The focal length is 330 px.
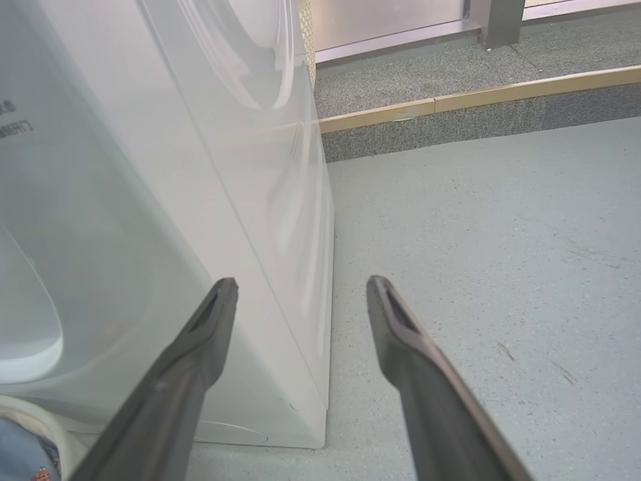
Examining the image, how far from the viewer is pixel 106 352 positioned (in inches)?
8.23

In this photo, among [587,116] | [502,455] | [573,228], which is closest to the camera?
[502,455]

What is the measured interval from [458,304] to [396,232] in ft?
0.614

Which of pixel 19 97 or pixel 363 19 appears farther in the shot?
pixel 363 19

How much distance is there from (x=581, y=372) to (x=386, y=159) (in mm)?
575

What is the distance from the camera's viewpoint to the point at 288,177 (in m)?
0.334

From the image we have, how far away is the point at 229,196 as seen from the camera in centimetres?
18.7

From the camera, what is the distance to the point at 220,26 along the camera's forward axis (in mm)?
194

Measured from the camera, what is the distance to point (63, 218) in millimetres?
121

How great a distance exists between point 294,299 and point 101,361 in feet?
0.531

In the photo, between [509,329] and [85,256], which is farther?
[509,329]

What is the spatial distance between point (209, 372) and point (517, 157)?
84.5 cm

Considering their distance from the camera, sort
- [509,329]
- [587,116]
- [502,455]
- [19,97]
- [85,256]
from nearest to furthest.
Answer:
[502,455] → [19,97] → [85,256] → [509,329] → [587,116]

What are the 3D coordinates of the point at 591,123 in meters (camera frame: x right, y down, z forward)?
(0.634, -0.273, 0.784)

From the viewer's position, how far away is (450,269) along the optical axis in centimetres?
57.8

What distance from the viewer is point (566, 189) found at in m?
0.661

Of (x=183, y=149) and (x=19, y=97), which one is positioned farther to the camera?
(x=183, y=149)

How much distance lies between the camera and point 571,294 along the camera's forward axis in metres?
0.507

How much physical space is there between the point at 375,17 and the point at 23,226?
1.097 meters

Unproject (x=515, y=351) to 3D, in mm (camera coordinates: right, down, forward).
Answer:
(267, 152, 464)

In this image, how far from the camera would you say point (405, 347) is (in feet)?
0.271

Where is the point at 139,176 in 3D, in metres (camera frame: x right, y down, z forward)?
(-0.064, -0.023, 0.113)

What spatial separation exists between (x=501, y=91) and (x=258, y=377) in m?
0.799
